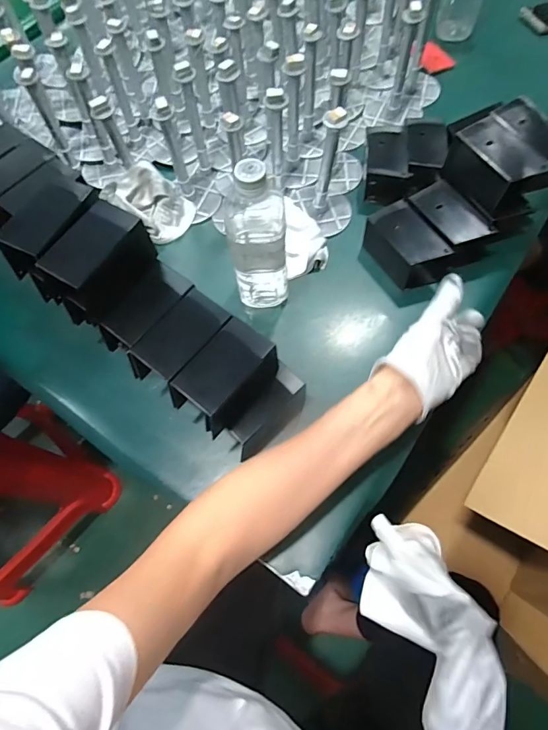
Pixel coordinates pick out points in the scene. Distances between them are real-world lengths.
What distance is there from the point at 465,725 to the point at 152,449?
14.47 inches

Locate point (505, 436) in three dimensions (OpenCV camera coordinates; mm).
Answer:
(324, 100, 589)

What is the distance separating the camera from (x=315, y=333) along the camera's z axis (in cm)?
54.7

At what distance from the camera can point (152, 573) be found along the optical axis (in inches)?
12.30

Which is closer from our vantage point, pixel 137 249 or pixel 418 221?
pixel 137 249

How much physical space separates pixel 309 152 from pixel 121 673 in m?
0.678

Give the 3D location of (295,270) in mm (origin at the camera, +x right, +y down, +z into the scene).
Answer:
(29, -129, 577)

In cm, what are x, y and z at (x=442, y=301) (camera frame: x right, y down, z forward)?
(17.1, -6.4, 42.8)

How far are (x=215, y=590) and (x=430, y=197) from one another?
519 mm

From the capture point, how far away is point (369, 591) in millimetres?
362

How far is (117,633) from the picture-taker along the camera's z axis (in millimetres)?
242

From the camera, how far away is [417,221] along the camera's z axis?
533 mm

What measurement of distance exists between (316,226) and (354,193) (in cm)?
9.2

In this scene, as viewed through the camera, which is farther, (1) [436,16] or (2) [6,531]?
(2) [6,531]

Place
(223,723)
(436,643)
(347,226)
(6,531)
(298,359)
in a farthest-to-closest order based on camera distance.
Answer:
(6,531), (347,226), (298,359), (223,723), (436,643)

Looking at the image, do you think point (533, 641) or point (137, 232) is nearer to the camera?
point (137, 232)

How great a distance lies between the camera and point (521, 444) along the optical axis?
0.593 m

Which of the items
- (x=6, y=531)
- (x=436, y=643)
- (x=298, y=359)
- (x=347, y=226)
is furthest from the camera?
(x=6, y=531)

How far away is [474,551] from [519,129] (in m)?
0.686

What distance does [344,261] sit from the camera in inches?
23.05

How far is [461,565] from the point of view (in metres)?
0.781

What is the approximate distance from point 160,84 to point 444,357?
21.87 inches

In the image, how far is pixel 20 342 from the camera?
1.861 feet
